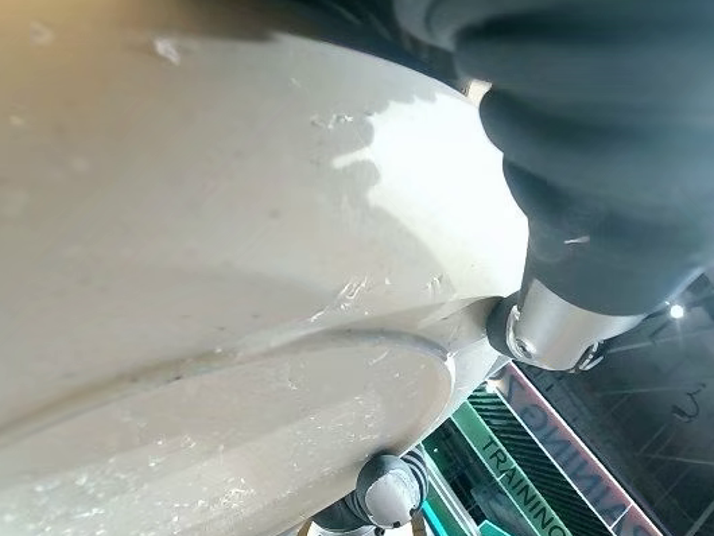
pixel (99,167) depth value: 11 cm
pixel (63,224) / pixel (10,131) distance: 2 cm
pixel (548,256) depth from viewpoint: 8 cm
